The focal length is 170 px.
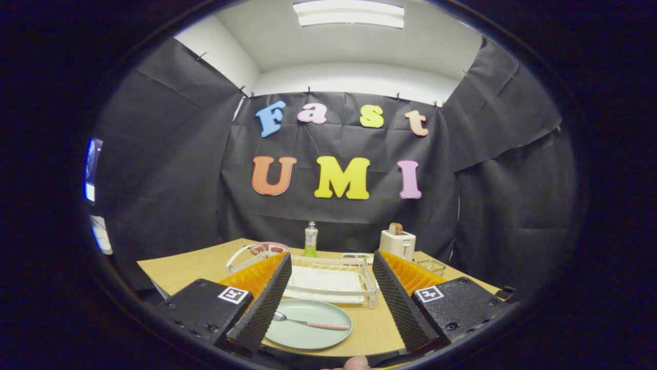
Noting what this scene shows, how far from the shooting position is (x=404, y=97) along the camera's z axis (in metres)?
1.232

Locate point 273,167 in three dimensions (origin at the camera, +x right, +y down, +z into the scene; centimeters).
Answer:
(-39.4, -16.6, 103.1)

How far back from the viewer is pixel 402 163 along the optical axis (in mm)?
1092

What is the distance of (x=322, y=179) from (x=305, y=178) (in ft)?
0.343

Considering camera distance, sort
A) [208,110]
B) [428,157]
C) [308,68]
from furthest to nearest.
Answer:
[308,68] > [428,157] > [208,110]

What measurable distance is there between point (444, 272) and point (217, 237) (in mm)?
1288

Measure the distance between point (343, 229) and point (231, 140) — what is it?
1043 mm

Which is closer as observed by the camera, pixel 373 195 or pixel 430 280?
pixel 430 280

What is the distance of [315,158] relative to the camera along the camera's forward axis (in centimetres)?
106.8

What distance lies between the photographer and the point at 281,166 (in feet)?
3.402

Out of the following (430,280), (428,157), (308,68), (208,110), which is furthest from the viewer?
(308,68)

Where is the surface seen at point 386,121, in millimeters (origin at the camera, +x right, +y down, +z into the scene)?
(424, -622, 1163)

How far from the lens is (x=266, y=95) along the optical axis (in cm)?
111.3

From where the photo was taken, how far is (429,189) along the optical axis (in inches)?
41.87

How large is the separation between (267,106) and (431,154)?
4.508 ft

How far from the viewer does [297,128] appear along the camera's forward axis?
109.4 centimetres

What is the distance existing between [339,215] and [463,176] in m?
0.962

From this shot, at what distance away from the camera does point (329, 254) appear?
31.88 inches

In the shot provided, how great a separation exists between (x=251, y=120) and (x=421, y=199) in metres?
1.432

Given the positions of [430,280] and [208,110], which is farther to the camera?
[208,110]

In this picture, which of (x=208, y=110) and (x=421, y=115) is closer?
(x=208, y=110)

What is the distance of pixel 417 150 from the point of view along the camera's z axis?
110.4cm

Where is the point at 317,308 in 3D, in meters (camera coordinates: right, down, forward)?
(-0.037, 0.319, 0.286)
